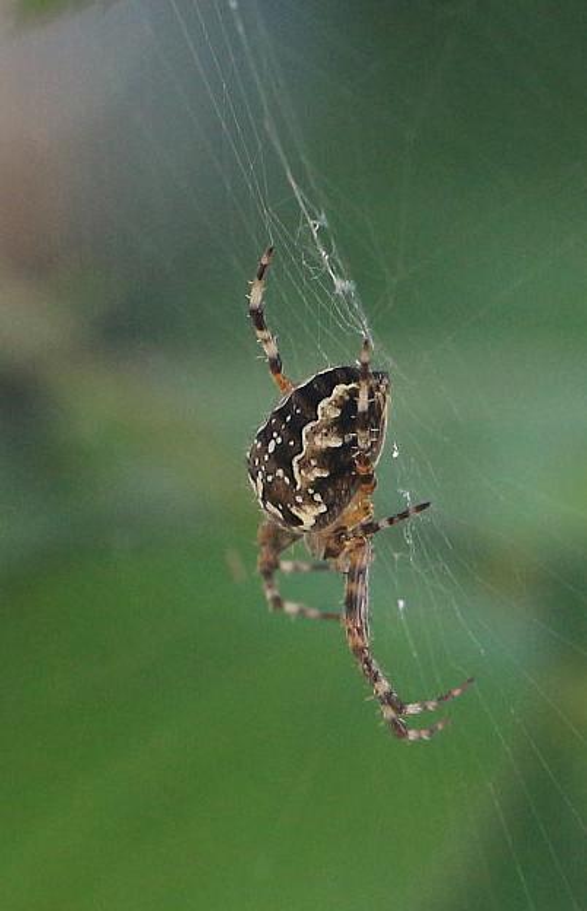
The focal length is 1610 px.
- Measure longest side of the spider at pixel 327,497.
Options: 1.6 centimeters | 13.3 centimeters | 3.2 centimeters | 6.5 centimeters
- 3.2 centimeters
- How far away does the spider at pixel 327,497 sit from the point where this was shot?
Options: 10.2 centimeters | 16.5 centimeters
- 10.2 centimeters
